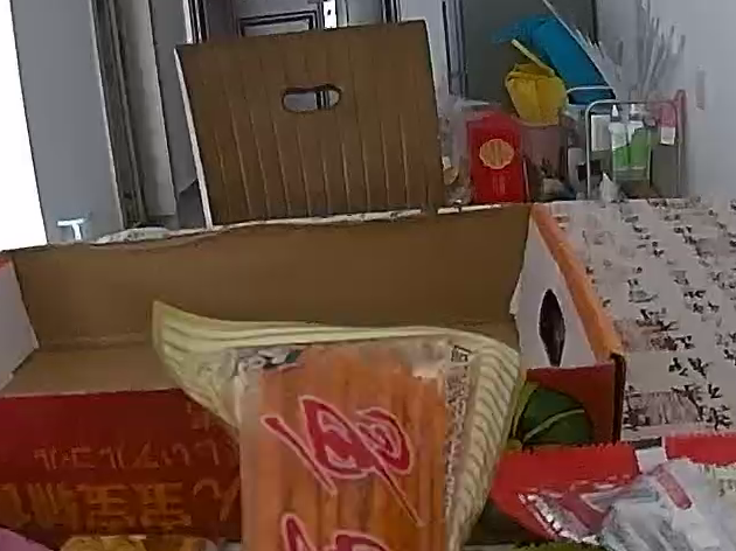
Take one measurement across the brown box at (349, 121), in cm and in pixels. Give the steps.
Physical span ≈ 37.3 cm
Endpoints: (196, 136), (436, 113)
Span in pixels = sqrt((436 - 196)^2 + (136 - 113)^2) = 241 px
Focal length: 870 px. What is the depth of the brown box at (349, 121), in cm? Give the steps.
Distance from the camera = focal length * physical span / span in pixels = 870 * 37.3 / 241 = 134.7 cm
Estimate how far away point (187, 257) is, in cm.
50.6
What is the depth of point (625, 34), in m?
2.516
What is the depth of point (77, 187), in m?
3.181
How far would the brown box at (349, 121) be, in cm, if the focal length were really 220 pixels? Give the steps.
Distance from the camera = focal length * physical span / span in pixels = 220 * 37.3 / 241 = 34.0 cm
